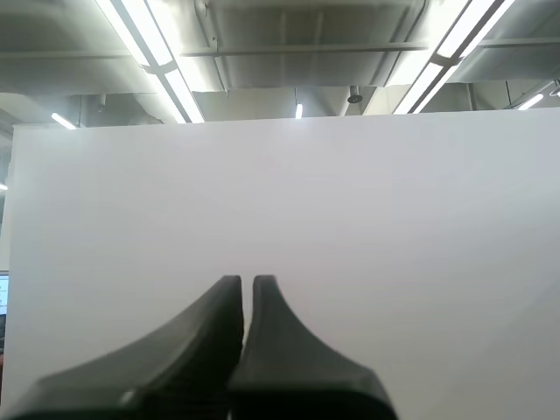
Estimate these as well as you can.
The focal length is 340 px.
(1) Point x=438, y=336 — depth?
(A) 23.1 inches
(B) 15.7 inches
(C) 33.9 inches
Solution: (A) 23.1 inches
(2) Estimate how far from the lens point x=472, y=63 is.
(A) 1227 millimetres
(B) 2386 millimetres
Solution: (B) 2386 millimetres
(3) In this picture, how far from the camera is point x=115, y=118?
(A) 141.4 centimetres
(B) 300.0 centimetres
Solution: (B) 300.0 centimetres
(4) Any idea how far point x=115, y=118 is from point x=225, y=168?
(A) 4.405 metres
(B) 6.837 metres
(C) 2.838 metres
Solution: (C) 2.838 metres
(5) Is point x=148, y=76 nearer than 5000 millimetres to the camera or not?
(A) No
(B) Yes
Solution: (B) Yes
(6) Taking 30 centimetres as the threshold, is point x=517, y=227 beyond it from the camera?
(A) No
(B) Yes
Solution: (B) Yes
